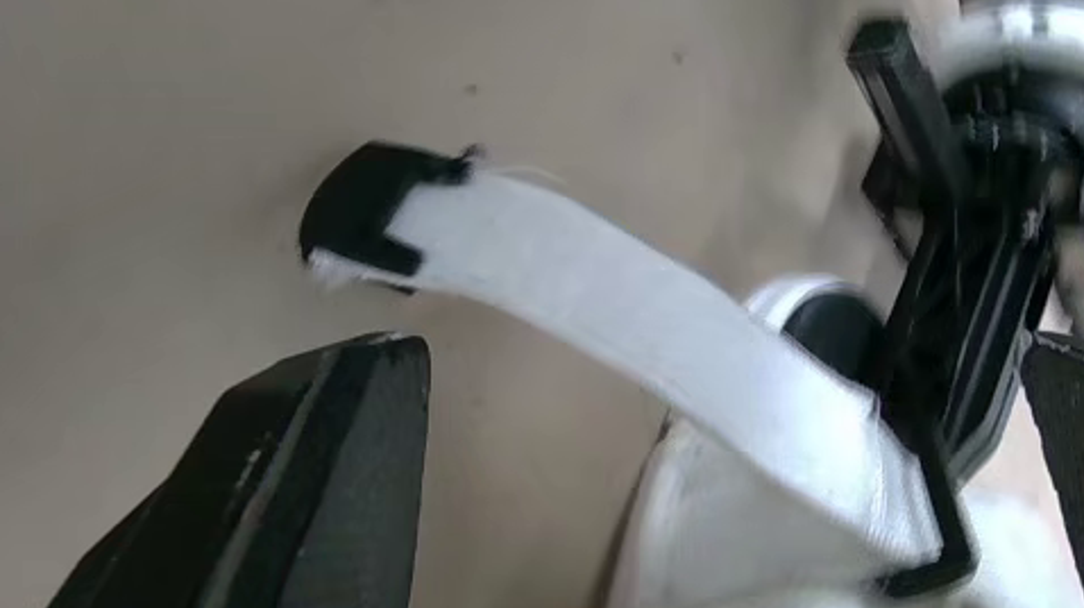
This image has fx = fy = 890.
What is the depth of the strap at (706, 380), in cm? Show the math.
Physical size ≈ 9.3 cm
Opposite edges: (329, 176), (929, 501)
Size in the image = √((929 - 329)² + (501 - 176)²) = 682 px
Distance from the camera = focal length · physical size / size in the image = 890 · 9.3 / 682 = 12.1 cm
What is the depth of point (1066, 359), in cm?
9.4
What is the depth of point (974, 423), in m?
0.17
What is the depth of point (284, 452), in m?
0.07
